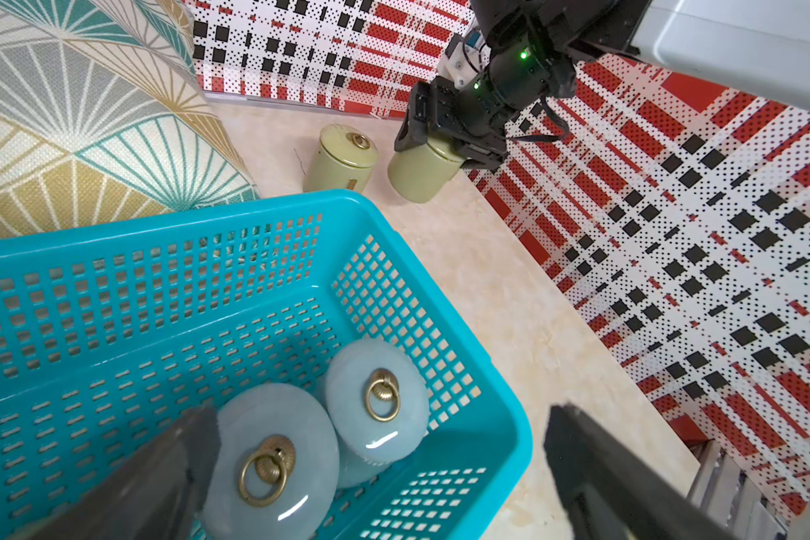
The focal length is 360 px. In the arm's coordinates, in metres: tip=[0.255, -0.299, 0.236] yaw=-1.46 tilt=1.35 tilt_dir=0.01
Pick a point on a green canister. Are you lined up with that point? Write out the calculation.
Green canister: pixel (344, 160)
Spot straight below the gripper: (264, 535)
Gap right in the picture ≈ 0.014 m
Gap up in the picture ≈ 0.334 m
Picture right, in the arm's axes = (cos(yaw), sin(yaw)) = (cos(-1.46), sin(-1.46)) = (0.111, -0.994)
Picture up, in the arm's axes = (-sin(yaw), cos(yaw)) = (0.994, 0.111)
Move = gap right * picture right + gap up * picture up = 0.014 * (0.111, -0.994) + 0.334 * (0.994, 0.111) = (0.334, 0.023) m
Goal = tip + move = (0.255, -0.299) + (0.334, 0.023) = (0.589, -0.276) m
Distance to move = sqrt(0.334^2 + 0.023^2) = 0.335 m
Lined up (within 0.02 m)? 0.335 >= 0.02, so no
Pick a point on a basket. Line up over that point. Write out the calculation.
Basket: pixel (45, 345)
Spot straight below the gripper: (264, 535)
Gap right in the picture ≈ -0.155 m
Gap up in the picture ≈ 0.089 m
Picture right, in the arm's axes = (cos(yaw), sin(yaw)) = (cos(-1.46), sin(-1.46)) = (0.111, -0.994)
Picture up, in the arm's axes = (-sin(yaw), cos(yaw)) = (0.994, 0.111)
Move = gap right * picture right + gap up * picture up = -0.155 * (0.111, -0.994) + 0.089 * (0.994, 0.111) = (0.071, 0.164) m
Goal = tip + move = (0.255, -0.299) + (0.071, 0.164) = (0.326, -0.135) m
Distance to move = sqrt(0.071^2 + 0.164^2) = 0.179 m
Lined up already (within 0.02 m)? 0.179 >= 0.02, so no
